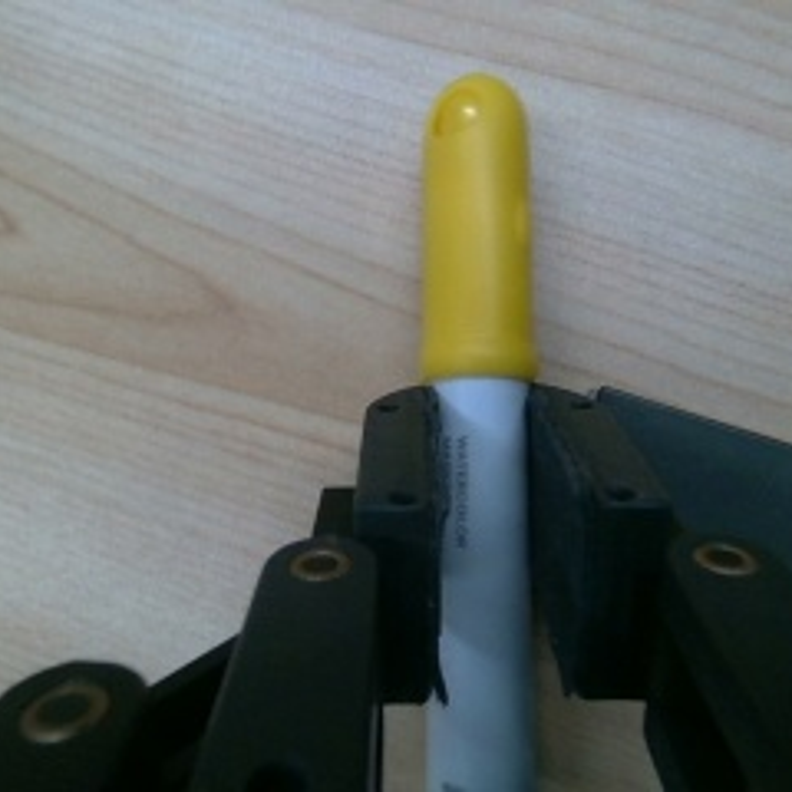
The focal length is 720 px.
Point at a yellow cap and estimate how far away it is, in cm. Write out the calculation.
Position in the image: (480, 212)
Opposite edges: (478, 74), (478, 374)
Size in pixels = 374 − 74 = 300 px
Physical size ≈ 4.0 cm
Distance from the camera = focal length × physical size ÷ size in pixels = 720 × 4.0 ÷ 300 = 9.6 cm
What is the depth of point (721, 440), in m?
0.111
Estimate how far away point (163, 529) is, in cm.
11.3
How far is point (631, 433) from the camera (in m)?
0.112
